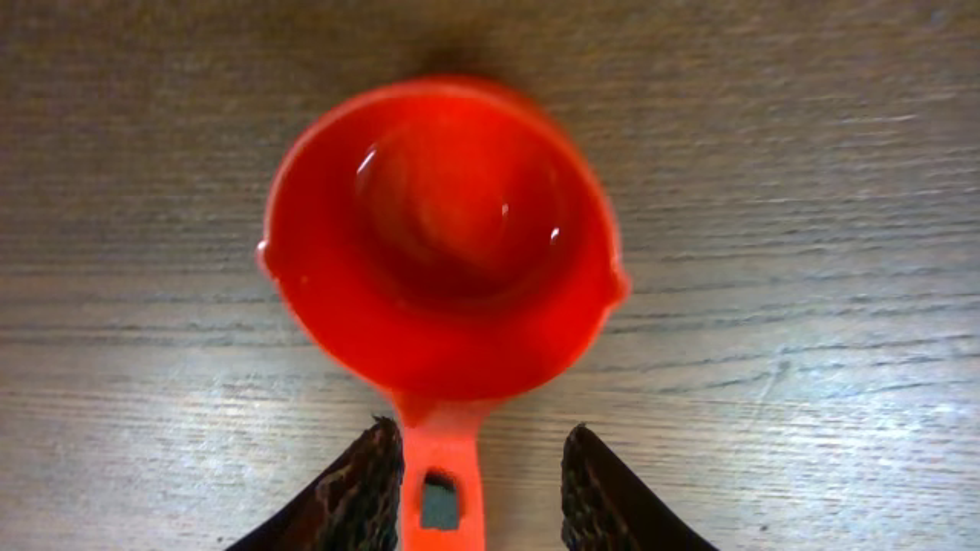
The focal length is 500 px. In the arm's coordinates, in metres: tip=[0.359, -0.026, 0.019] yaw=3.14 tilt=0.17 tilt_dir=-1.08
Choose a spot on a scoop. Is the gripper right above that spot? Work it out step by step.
Scoop: at (440, 244)
Spot straight below the gripper: (497, 377)
Gap right in the image ≈ -0.012 m
Gap up in the image ≈ 0.035 m
Image right, in the arm's axes = (cos(yaw), sin(yaw)) = (cos(3.14), sin(3.14)) = (-1.000, 0.002)
Image up, in the arm's axes = (-sin(yaw), cos(yaw)) = (-0.002, -1.000)
Move = gap right * image right + gap up * image up = -0.012 * (-1.000, 0.002) + 0.035 * (-0.002, -1.000) = (0.012, -0.035) m
New position = tip + move = (0.359, -0.026) + (0.012, -0.035) = (0.371, -0.061) m
Distance to move = sqrt(0.012^2 + (-0.035)^2) = 0.037 m
Lined up (within 0.02 m)? 0.037 >= 0.02, so no
